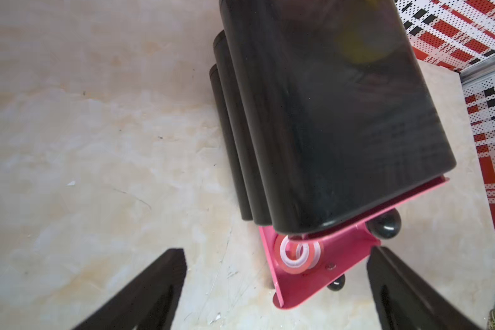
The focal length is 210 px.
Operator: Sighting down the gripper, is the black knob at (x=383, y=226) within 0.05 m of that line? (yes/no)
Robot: no
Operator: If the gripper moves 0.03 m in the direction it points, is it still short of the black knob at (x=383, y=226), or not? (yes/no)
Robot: yes
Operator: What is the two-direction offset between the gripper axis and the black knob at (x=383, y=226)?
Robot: 0.094 m to the right; 0.058 m down
